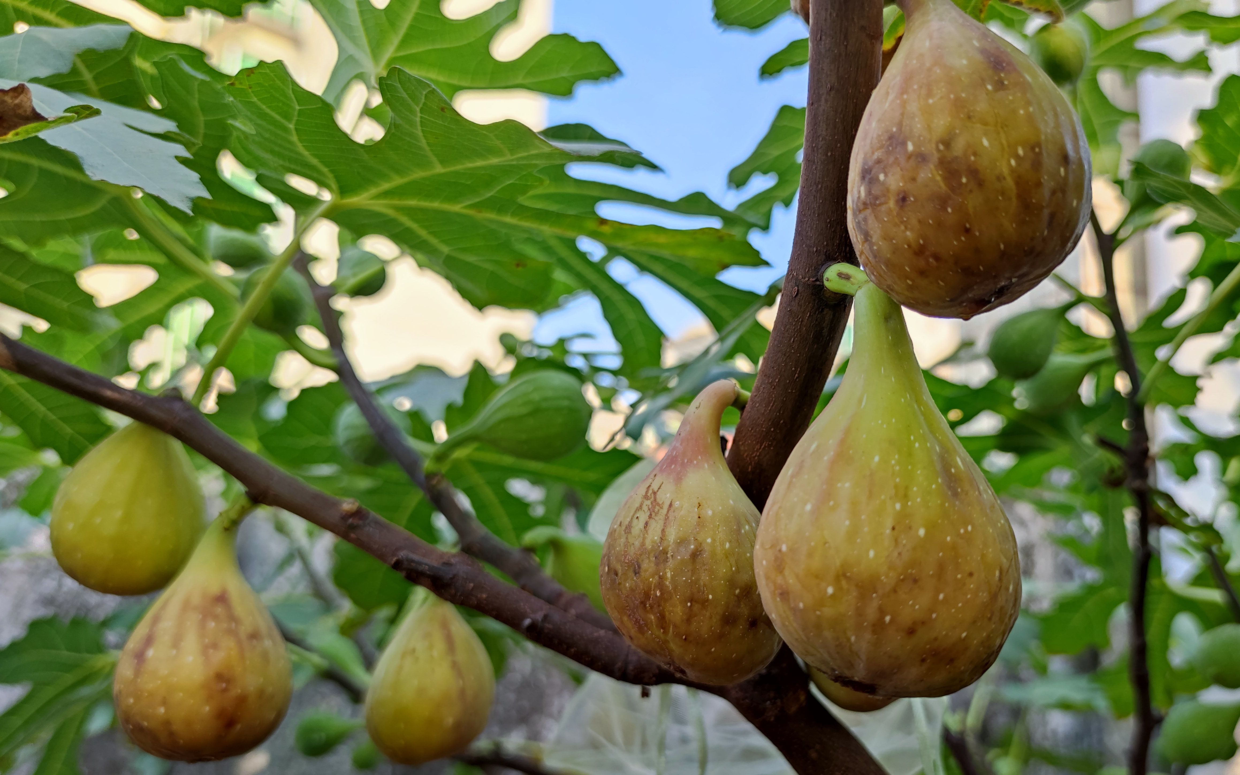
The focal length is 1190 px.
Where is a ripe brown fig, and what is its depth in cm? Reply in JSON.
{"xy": [888, 532], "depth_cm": 20.0}
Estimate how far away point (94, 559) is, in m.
0.30
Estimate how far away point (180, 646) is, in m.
0.28
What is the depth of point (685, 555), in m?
0.23
